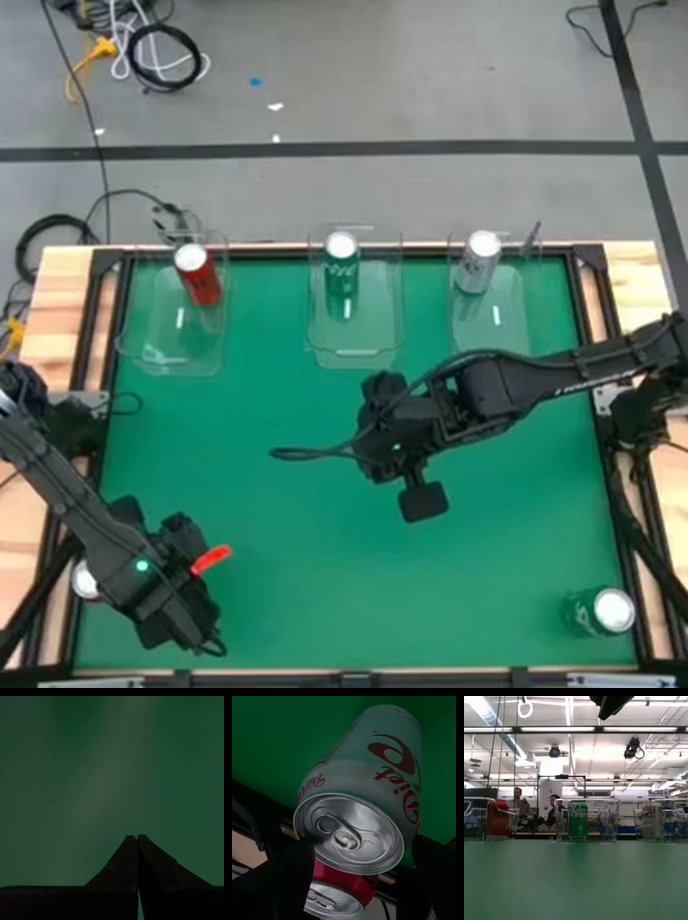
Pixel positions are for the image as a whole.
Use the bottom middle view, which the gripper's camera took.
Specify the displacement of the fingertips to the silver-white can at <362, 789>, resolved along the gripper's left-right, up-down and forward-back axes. left: 0.002 m, up: 0.033 m, back: 0.008 m
